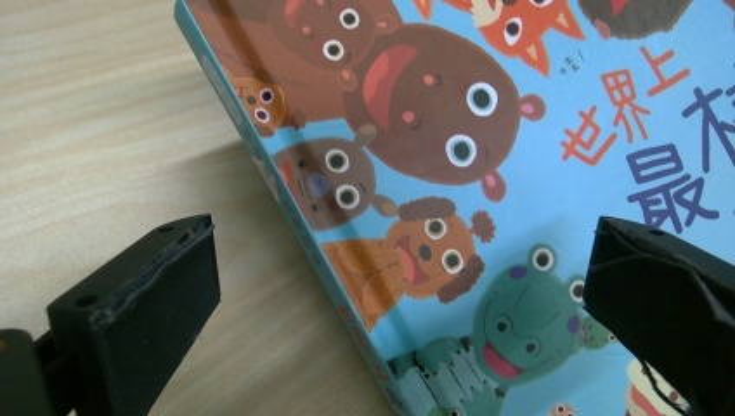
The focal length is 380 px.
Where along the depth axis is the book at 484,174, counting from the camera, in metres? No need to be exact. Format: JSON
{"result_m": 0.09}

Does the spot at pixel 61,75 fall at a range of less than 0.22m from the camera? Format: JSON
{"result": true}

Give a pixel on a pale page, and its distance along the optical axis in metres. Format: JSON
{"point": null, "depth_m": null}

